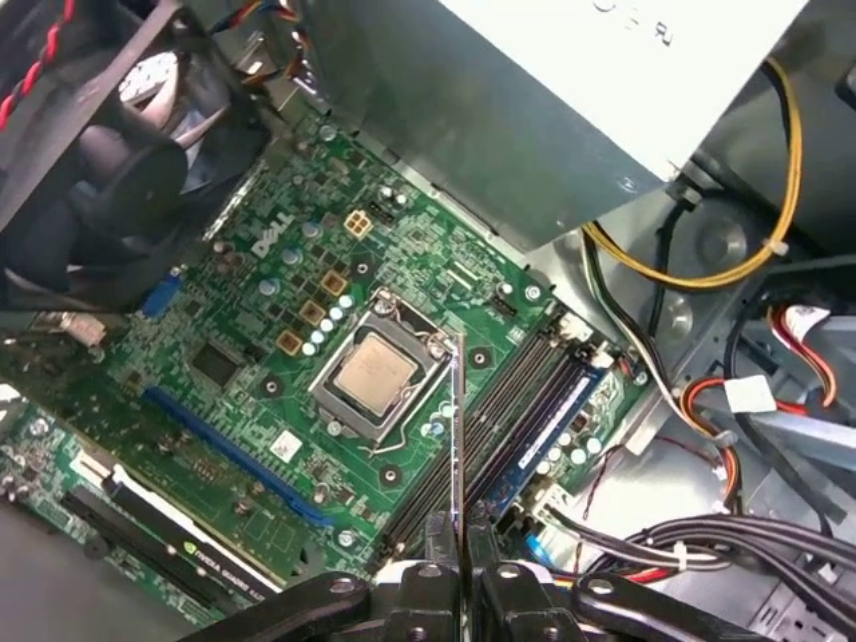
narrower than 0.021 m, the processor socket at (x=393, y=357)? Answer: no
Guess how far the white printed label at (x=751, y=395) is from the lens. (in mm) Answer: around 206 mm
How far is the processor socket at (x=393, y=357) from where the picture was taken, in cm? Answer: around 26.4 cm
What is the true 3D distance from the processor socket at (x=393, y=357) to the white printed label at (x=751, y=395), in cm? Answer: around 15.5 cm
